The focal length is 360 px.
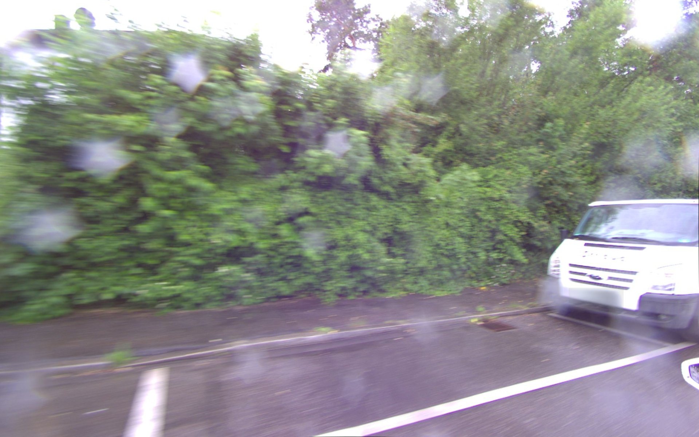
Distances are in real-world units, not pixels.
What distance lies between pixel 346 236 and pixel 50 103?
4633 millimetres

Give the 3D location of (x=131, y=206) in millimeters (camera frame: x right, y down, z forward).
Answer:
(-3129, -196, 5093)

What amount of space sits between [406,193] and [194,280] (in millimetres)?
4309

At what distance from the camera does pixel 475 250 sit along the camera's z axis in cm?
787

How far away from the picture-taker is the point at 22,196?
4.49m

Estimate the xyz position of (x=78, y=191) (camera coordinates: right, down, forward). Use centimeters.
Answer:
(-374, -39, 488)

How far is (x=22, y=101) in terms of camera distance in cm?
468

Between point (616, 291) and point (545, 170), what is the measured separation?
13.0 ft

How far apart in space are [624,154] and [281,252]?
31.8 feet

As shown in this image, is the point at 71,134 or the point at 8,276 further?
the point at 71,134

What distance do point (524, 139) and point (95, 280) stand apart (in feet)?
30.6

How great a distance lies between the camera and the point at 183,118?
479 centimetres

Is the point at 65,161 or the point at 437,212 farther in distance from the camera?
the point at 437,212

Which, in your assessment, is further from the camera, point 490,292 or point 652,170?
point 652,170

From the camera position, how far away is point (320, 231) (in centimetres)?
629

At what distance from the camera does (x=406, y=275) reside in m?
7.03

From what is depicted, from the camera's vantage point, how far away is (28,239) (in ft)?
14.6

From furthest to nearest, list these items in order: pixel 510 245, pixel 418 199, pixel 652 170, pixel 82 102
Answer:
pixel 652 170, pixel 510 245, pixel 418 199, pixel 82 102

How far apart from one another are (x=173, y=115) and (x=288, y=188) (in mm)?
1992

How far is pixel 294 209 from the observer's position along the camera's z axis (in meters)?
6.03

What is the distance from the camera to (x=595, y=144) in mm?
9794

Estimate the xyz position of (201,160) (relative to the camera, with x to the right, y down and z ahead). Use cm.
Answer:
(-240, -93, 570)

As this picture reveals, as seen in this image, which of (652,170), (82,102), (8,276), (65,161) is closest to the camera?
(8,276)
